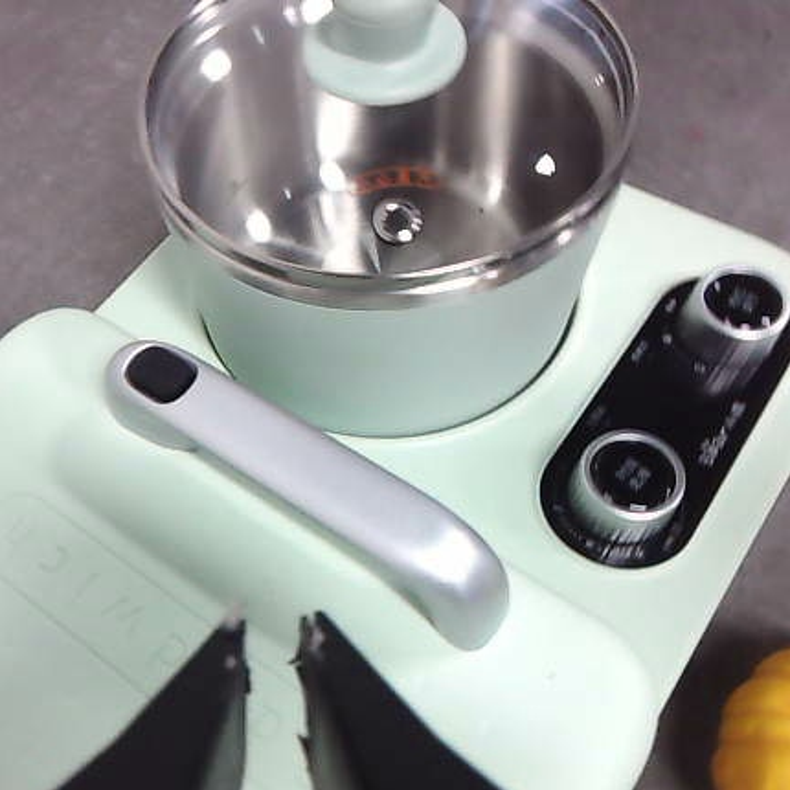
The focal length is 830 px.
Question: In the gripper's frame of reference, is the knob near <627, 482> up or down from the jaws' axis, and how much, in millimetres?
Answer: 37 millimetres down.

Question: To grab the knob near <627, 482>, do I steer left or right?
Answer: Right.

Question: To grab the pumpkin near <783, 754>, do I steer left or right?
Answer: Right.

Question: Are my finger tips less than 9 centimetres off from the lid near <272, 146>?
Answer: No.

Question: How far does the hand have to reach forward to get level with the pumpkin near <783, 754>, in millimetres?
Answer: Around 112 millimetres.

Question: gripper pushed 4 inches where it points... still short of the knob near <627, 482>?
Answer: Yes.

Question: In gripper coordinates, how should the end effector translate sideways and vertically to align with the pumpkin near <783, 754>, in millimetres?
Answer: 162 millimetres right and 118 millimetres down.

